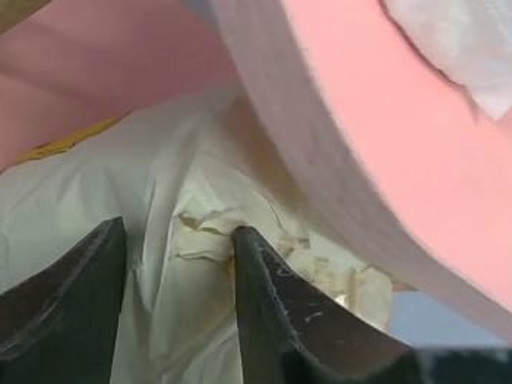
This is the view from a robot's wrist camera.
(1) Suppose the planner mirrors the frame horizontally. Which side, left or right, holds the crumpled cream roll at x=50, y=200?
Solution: right
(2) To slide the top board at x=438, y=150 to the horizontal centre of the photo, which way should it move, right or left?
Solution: left
